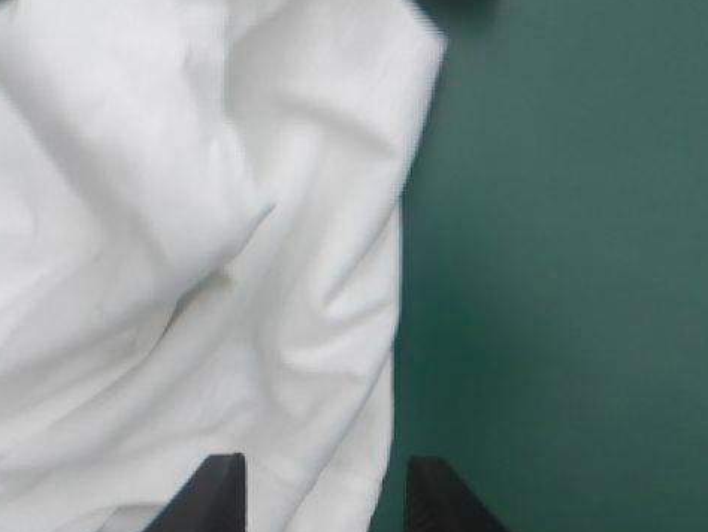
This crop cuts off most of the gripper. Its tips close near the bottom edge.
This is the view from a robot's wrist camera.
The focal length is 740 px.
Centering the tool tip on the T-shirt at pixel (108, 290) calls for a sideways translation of 7 cm left.
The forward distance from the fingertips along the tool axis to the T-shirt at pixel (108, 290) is 11 cm.
